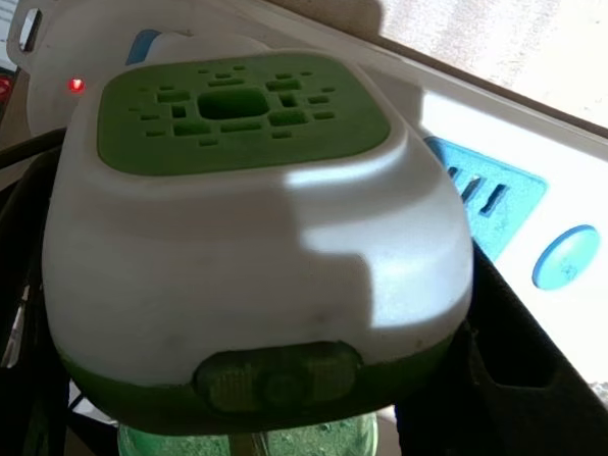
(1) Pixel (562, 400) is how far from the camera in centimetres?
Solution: That's 8.4cm.
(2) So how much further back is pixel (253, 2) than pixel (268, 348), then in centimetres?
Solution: Approximately 7.4cm.
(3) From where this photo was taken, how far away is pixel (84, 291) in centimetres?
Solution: Somewhere near 7.3cm.
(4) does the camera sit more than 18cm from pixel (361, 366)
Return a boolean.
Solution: False
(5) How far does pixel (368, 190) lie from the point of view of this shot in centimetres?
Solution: Its depth is about 7.8cm.
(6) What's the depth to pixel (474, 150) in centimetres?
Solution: Pixel (474, 150) sits about 17.7cm away.
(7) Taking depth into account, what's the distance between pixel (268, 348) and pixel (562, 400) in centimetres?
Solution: Close to 3.5cm.
